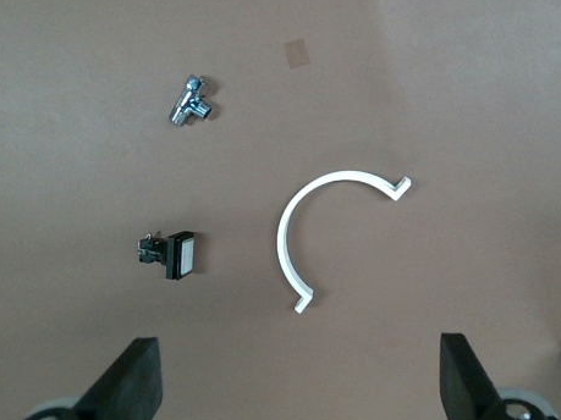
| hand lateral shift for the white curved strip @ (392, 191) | 3.0 in to the right |
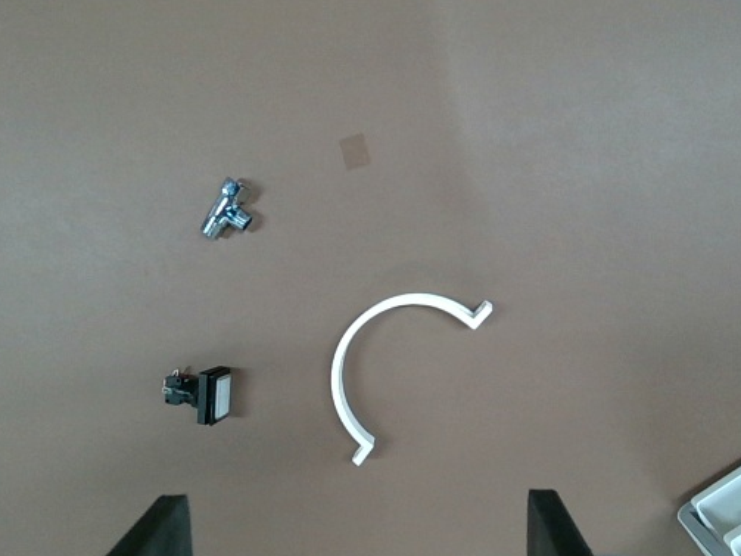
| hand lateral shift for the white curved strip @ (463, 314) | 2.7 in to the right |
